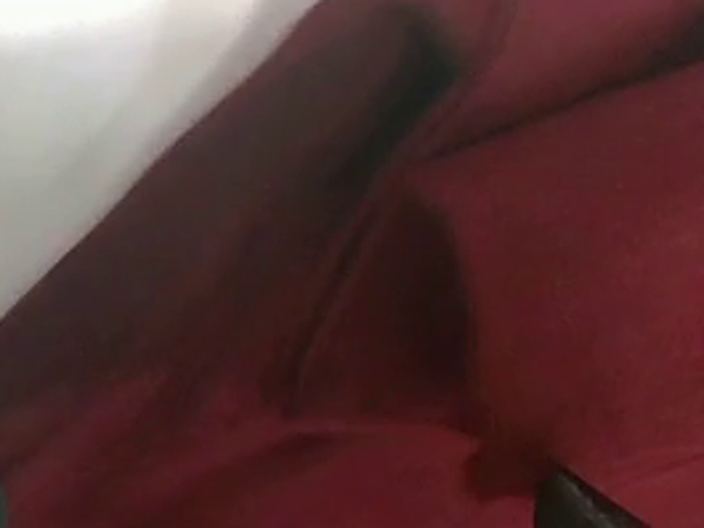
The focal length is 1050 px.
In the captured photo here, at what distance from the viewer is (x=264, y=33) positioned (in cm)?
16.2

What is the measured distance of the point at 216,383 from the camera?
0.164 metres

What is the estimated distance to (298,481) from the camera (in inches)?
6.96

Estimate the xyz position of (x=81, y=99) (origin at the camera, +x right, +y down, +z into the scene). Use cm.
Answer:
(-3.9, -2.4, 15.2)

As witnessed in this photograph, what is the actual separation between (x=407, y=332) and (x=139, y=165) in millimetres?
49

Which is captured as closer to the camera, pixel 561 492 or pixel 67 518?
pixel 561 492

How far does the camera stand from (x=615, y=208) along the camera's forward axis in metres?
0.158

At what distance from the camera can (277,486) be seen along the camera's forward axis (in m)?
0.176

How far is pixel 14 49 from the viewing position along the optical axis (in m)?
0.146

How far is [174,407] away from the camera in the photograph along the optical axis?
0.163 m

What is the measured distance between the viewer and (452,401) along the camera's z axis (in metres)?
0.167

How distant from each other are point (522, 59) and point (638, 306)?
41 millimetres

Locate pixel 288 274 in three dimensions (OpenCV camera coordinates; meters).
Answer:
(-0.010, 0.002, 0.165)

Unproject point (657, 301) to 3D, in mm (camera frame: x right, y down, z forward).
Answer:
(46, 6, 159)

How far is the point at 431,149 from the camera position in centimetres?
16.3

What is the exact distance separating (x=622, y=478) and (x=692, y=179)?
0.164ft

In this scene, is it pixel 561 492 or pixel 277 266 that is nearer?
pixel 561 492

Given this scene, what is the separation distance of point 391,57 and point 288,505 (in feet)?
0.251

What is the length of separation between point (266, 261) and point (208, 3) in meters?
0.039
